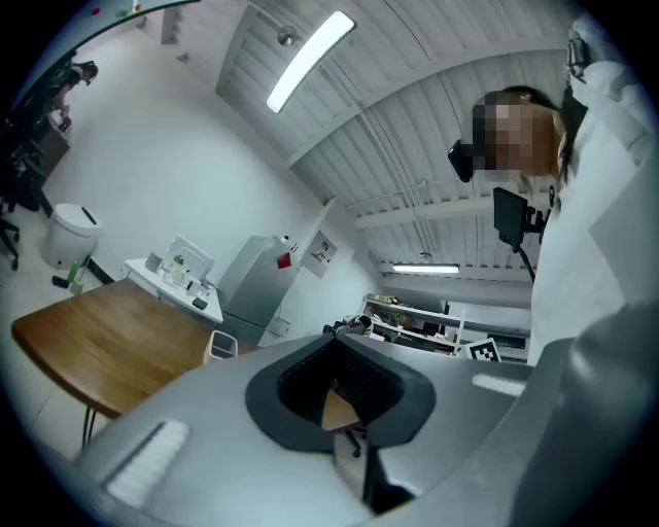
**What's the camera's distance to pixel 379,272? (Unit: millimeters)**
Depth: 4000 millimeters.

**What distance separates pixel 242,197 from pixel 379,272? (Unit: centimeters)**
Somewhere around 348.2 centimeters.

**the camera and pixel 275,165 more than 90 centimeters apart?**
yes

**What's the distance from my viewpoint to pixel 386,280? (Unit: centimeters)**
407.0 centimeters.

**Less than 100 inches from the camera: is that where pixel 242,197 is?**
yes

